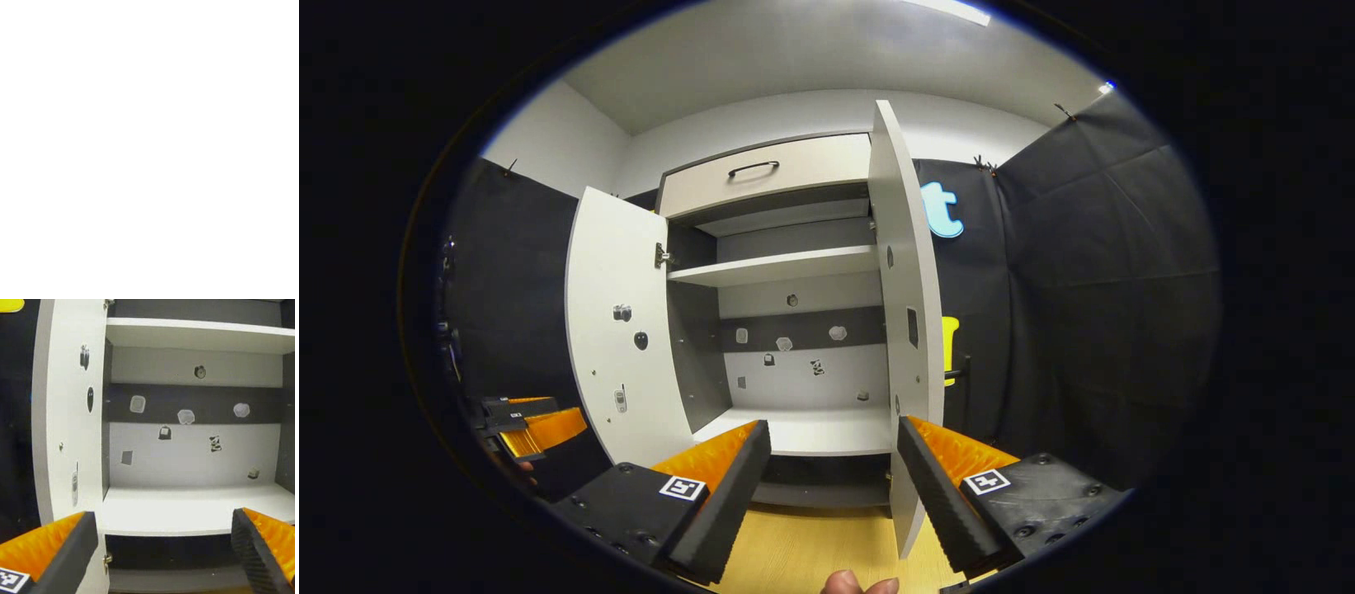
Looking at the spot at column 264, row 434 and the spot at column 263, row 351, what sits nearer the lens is the spot at column 263, row 351.
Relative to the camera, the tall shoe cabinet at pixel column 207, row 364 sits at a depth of 73.5 cm.
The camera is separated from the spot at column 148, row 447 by 80.2 cm.
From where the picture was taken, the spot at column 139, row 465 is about 81.7 cm away.
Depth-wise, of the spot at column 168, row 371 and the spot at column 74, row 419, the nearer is the spot at column 74, row 419.
